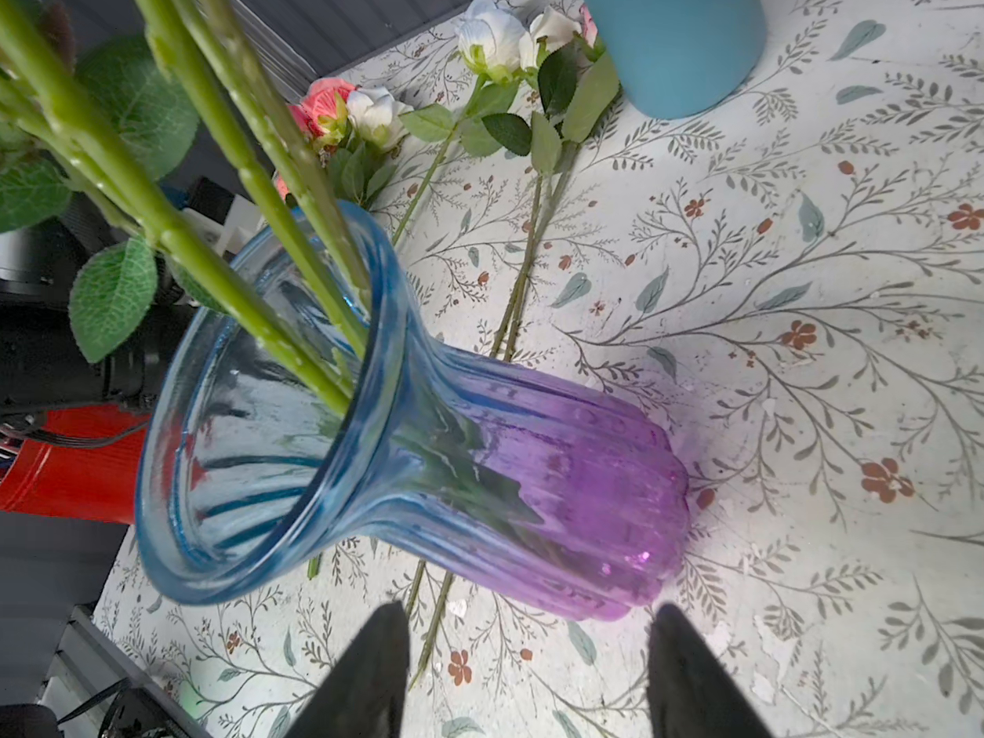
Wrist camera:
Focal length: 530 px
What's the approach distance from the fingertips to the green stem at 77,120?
2cm
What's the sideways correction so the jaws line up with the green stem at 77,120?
left: 6cm
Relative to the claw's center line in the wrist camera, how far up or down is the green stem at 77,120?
up: 8cm
